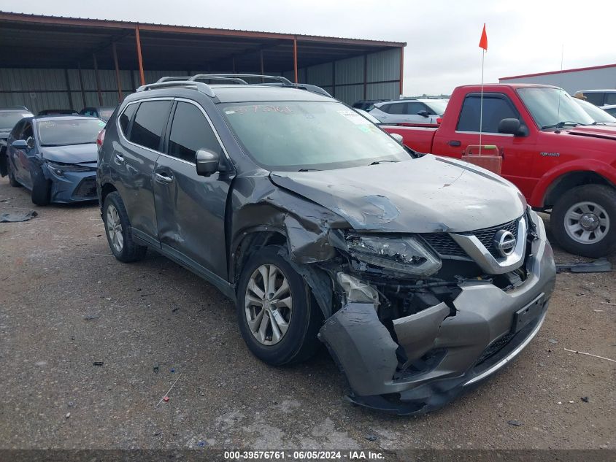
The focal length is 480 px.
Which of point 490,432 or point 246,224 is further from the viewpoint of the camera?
point 246,224

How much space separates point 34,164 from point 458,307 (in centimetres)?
822

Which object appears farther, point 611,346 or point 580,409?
point 611,346

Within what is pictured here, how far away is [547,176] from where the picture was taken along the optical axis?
5432 millimetres

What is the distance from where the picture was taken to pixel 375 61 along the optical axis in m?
26.6

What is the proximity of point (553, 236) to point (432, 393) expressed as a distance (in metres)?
4.13

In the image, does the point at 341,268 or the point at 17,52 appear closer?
the point at 341,268

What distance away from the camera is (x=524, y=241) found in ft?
9.81

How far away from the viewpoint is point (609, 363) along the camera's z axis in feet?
10.6

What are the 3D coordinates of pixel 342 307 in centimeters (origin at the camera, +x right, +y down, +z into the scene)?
(18, 41, 256)

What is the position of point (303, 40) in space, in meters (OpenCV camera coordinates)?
(-0.18, -8.48, 21.47)

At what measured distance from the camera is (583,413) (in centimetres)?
274

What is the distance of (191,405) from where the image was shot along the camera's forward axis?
288cm

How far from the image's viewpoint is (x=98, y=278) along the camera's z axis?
16.5 feet

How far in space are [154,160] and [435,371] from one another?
2993 mm

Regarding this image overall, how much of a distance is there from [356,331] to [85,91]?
33.8m

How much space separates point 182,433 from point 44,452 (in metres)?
0.70

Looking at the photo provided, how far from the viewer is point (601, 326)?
12.4ft

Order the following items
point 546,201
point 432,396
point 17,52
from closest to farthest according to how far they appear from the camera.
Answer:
1. point 432,396
2. point 546,201
3. point 17,52

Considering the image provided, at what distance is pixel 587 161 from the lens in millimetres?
5135

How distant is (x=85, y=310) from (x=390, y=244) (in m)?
3.00

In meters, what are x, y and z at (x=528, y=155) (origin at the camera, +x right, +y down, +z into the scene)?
(2.58, -0.89, 5.65)

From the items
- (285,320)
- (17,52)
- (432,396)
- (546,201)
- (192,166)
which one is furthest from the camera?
(17,52)
